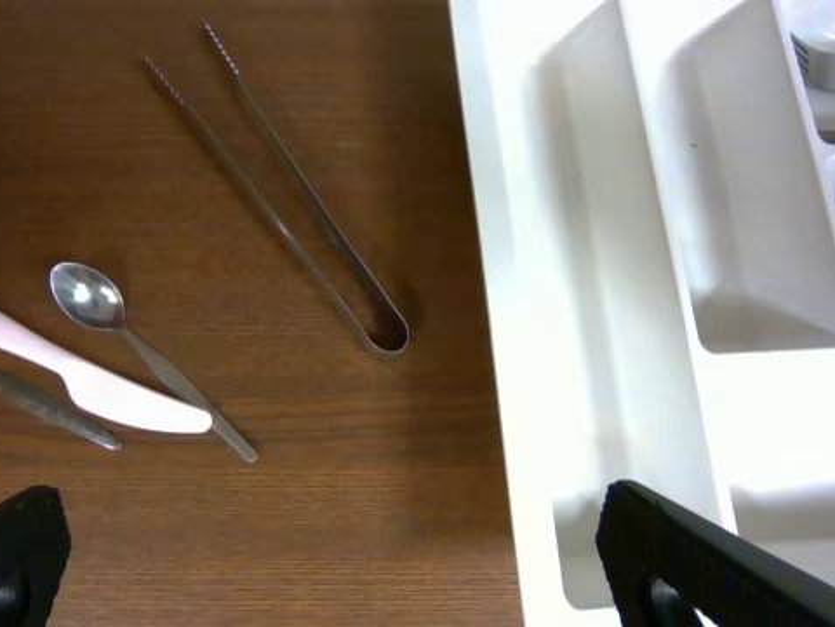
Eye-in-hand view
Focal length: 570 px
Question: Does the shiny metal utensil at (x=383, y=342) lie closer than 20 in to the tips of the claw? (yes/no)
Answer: Yes

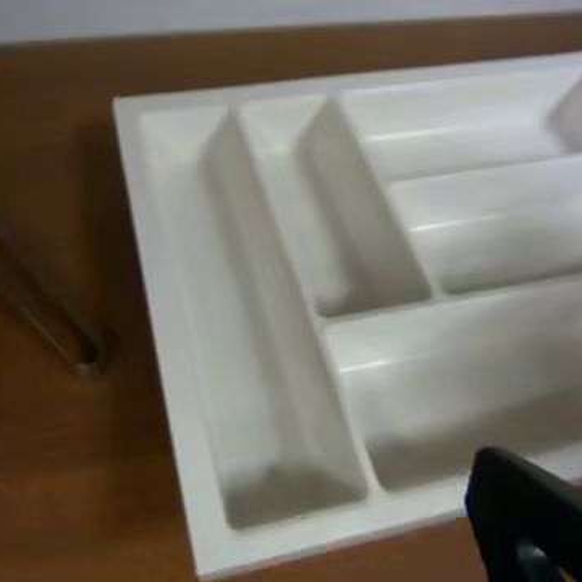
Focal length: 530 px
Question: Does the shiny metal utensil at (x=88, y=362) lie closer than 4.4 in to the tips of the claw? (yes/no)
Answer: No

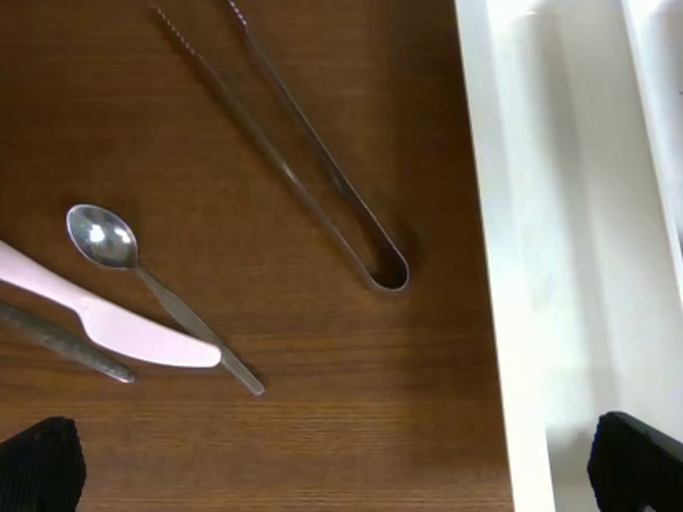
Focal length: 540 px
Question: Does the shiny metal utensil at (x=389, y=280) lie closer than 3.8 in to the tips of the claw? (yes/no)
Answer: No

